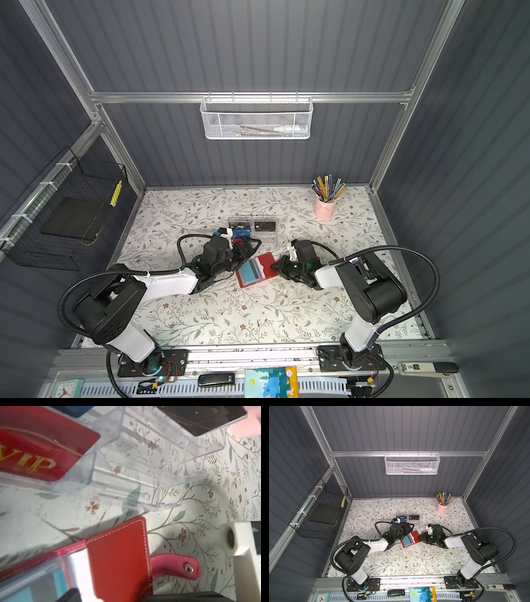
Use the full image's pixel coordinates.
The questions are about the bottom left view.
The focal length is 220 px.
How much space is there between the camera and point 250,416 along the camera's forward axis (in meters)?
0.334

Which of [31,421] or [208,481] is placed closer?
[31,421]

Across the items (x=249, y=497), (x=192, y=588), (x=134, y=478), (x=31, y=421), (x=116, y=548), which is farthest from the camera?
(x=249, y=497)

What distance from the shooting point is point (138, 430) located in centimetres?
21.3

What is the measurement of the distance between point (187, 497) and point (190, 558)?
0.081 m

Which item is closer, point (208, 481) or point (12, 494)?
point (12, 494)

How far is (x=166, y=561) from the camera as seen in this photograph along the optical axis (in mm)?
226

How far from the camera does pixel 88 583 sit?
17.4cm

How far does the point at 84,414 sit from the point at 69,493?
5.3cm

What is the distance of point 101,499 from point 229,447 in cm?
28.5

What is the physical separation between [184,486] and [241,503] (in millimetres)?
205

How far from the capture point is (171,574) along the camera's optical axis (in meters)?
0.227

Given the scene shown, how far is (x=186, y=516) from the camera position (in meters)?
0.269

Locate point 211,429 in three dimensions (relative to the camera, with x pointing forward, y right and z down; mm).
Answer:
(184, 73, -64)

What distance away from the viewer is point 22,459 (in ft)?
0.429

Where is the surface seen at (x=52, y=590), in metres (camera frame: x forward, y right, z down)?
(0.153, -0.043, 0.046)

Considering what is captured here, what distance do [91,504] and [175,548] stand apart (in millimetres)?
119

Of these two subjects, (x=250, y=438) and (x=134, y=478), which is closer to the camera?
(x=134, y=478)

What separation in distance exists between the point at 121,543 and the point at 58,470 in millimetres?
78

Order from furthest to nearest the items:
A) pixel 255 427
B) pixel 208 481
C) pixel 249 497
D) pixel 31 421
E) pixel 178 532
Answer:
pixel 249 497, pixel 255 427, pixel 208 481, pixel 178 532, pixel 31 421

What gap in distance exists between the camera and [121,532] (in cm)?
19.4

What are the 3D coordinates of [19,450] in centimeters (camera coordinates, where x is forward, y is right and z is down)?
(12.6, -5.3, -2.6)

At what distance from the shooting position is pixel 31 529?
156 millimetres
